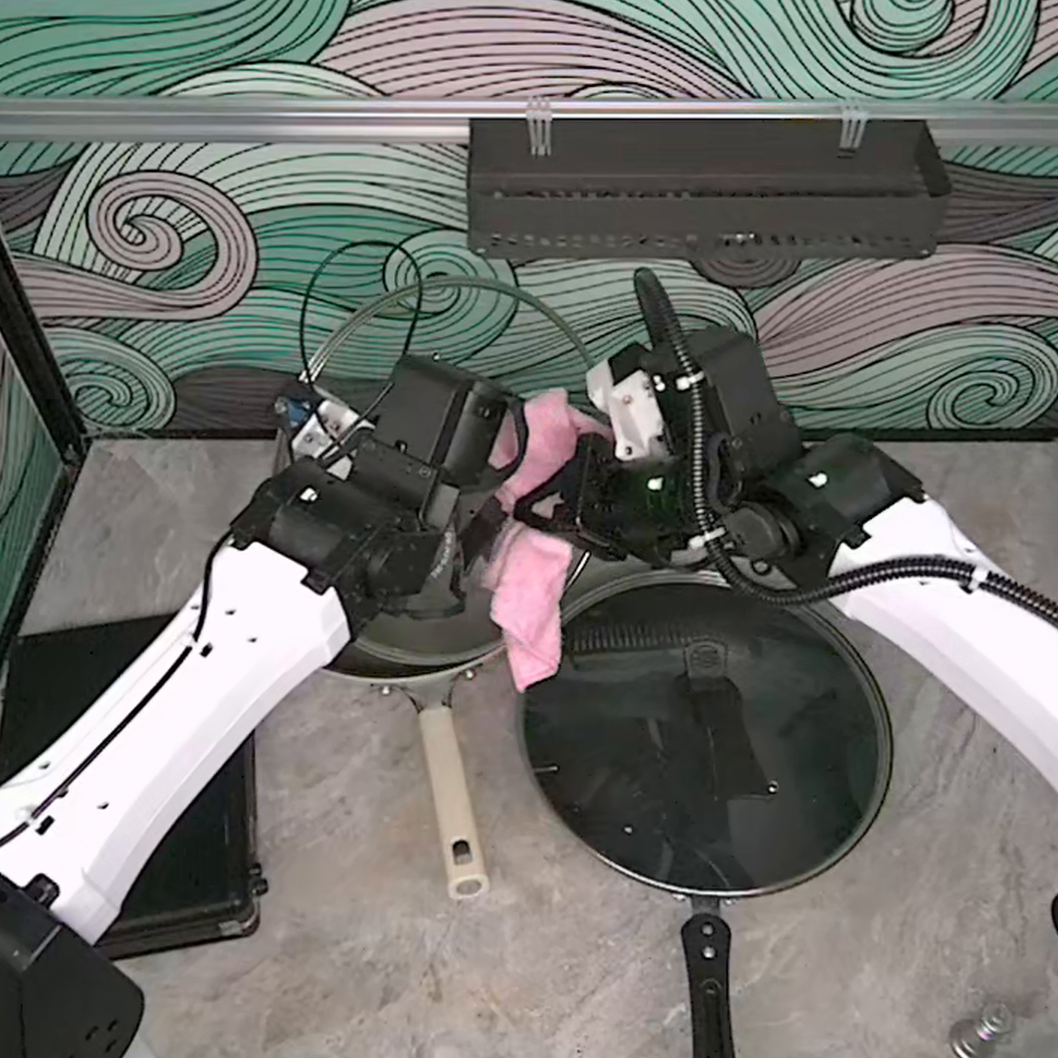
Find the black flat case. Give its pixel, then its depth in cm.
(200, 859), 49.4 cm
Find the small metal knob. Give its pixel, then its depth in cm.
(971, 1040), 80.4 cm
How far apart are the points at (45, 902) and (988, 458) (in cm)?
108.3
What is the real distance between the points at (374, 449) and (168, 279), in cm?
65.8
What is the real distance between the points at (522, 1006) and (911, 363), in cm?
79.0
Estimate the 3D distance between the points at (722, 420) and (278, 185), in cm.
62.3
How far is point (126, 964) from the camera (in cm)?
85.7
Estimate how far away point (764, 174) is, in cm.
97.5
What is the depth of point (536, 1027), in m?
0.83
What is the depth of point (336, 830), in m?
0.94
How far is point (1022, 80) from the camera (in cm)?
96.1
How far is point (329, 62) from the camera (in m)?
0.95
